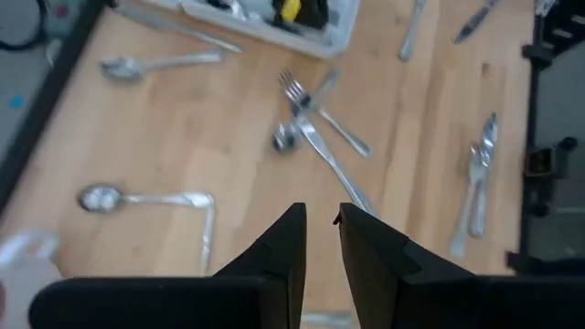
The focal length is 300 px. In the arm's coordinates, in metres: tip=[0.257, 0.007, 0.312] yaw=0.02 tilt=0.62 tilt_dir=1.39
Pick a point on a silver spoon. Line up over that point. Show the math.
Silver spoon: at (102, 199)
Where the gripper would land: (270, 238)
Error right in the picture: about -0.224 m
Error up in the picture: about 0.048 m
Picture right, in the arm's axes = (cos(yaw), sin(yaw)) = (cos(0.02), sin(0.02)) = (1.000, 0.020)
Picture up, in the arm's axes = (-sin(yaw), cos(yaw)) = (-0.020, 1.000)
Move = error right * picture right + error up * picture up = -0.224 * (1.000, 0.020) + 0.048 * (-0.020, 1.000) = (-0.225, 0.044) m
New position = tip + move = (0.257, 0.007) + (-0.225, 0.044) = (0.032, 0.051) m
Length of the move = sqrt((-0.225)^2 + 0.044^2) = 0.229 m
Already lined up (within 0.02 m)? 0.229 >= 0.02, so no
